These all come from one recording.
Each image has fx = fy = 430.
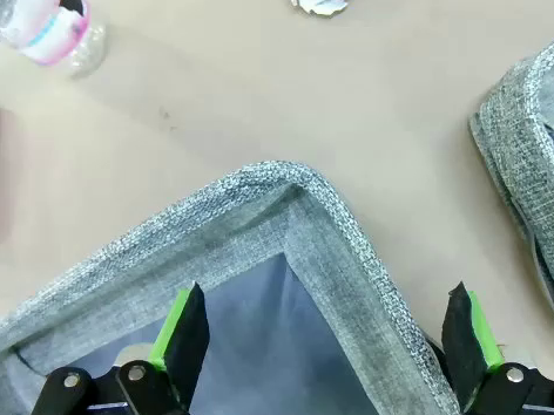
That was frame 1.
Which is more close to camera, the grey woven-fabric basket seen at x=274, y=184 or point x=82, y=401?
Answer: Point x=82, y=401.
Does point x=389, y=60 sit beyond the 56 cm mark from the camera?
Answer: Nope.
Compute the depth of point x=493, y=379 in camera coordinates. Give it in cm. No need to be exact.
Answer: Approximately 9 cm.
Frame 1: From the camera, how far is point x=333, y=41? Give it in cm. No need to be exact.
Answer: Approximately 26 cm.
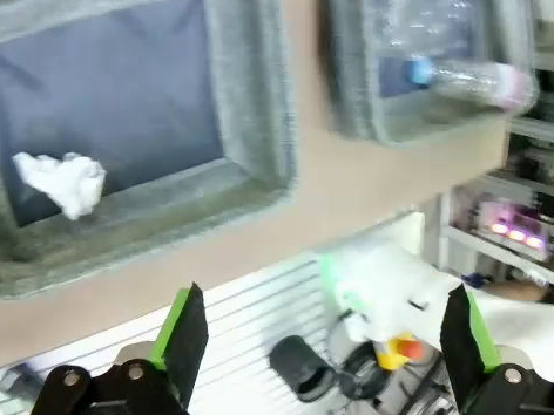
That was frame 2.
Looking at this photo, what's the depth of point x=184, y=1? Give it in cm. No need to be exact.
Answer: Approximately 35 cm.
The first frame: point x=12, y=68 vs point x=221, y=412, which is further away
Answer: Point x=12, y=68.
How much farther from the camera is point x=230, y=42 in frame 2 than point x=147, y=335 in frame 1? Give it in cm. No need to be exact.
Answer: 12 cm.
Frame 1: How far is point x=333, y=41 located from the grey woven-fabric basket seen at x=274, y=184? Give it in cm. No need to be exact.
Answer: Approximately 13 cm.
